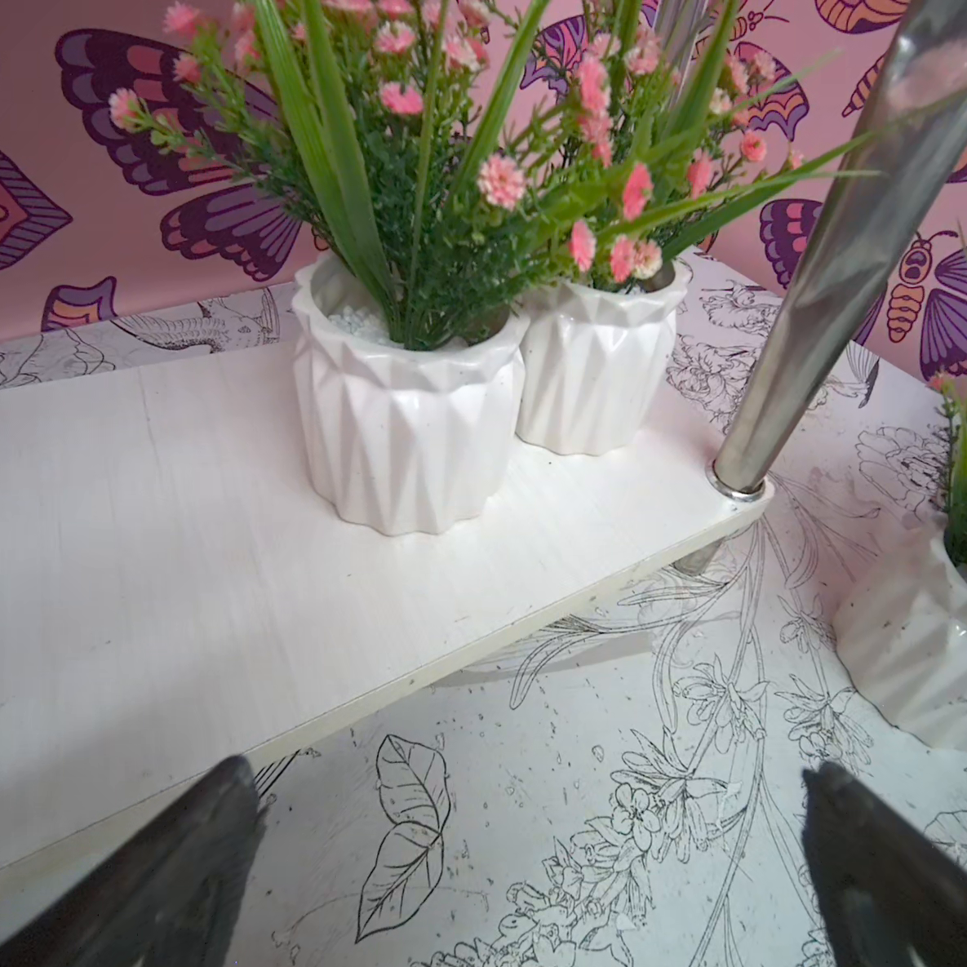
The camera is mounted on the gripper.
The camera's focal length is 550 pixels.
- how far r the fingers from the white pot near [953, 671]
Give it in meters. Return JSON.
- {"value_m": 0.243}
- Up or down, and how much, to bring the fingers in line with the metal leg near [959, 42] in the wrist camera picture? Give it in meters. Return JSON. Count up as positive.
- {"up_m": 0.123}
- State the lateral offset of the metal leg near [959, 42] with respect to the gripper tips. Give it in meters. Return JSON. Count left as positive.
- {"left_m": -0.128}
